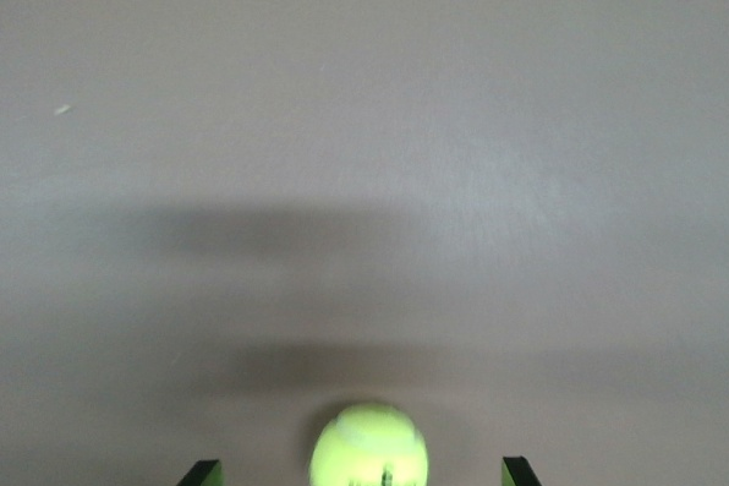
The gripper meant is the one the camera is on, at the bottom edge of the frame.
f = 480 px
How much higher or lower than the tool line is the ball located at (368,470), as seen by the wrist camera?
down 1.7 inches
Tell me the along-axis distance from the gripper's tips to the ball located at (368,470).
around 3.3 inches
